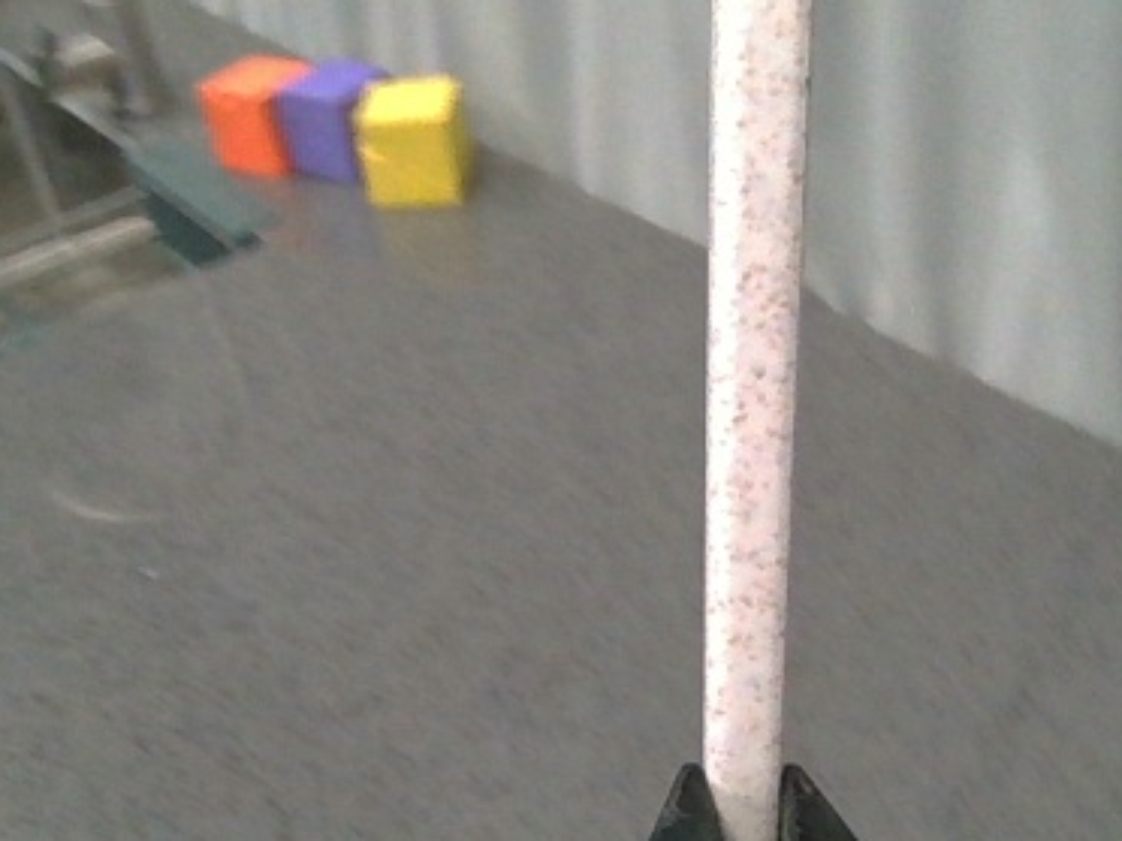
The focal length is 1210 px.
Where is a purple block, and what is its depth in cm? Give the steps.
Pixel: (318, 110)
Edges: (308, 172), (339, 62)
Size in pixels = √((339 - 308)² + (172 - 62)²) = 114 px
Physical size ≈ 8.1 cm
Distance from the camera = focal length · physical size / size in pixels = 1210 · 8.1 / 114 = 86.0 cm
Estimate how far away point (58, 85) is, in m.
1.01
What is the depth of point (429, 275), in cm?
75.6
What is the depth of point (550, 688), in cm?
48.0
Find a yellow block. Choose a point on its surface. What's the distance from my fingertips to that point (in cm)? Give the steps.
Where the fingertips would meet: pixel (704, 802), depth ≈ 10.0 cm
Yellow block: pixel (411, 134), depth ≈ 79.6 cm
Forward = object depth - fingertip depth = 79.6 - 10.0 = 69.6 cm
Right of the fingertips ≈ -14.0 cm
Down from the fingertips ≈ -28.8 cm
Straight-line distance = √(forward² + right² + down²) = √(69.6² + (-14.0)² + (-28.8)²) = 76.6 cm
